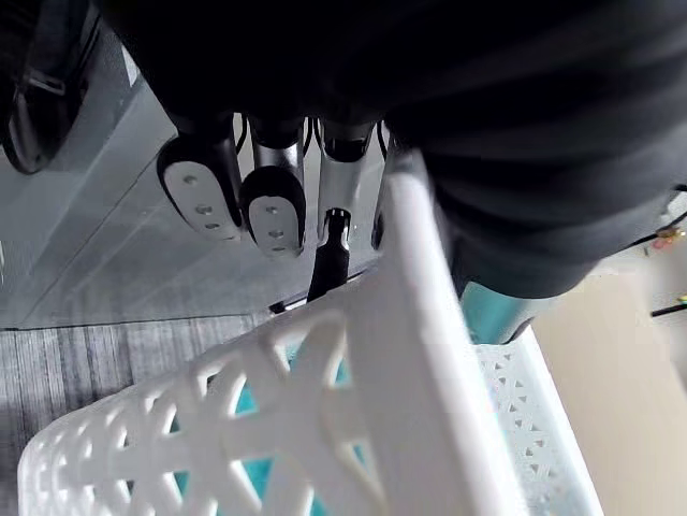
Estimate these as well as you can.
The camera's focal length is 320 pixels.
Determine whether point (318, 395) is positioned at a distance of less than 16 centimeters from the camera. Yes
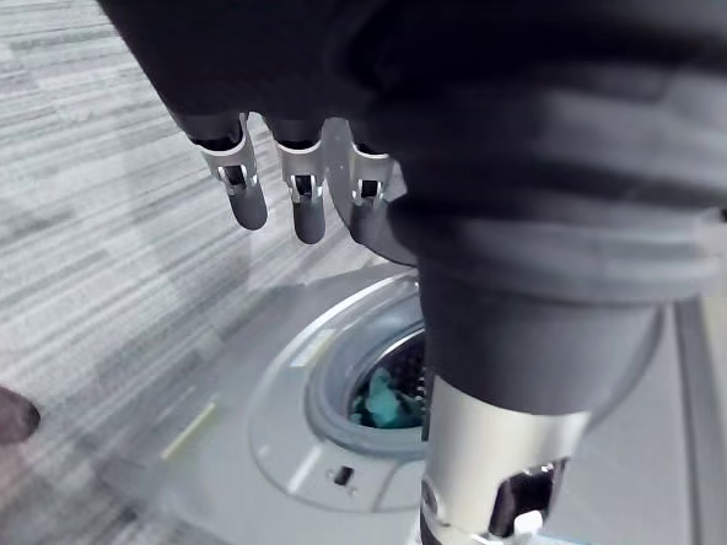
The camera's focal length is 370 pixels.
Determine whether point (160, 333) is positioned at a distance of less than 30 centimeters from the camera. No
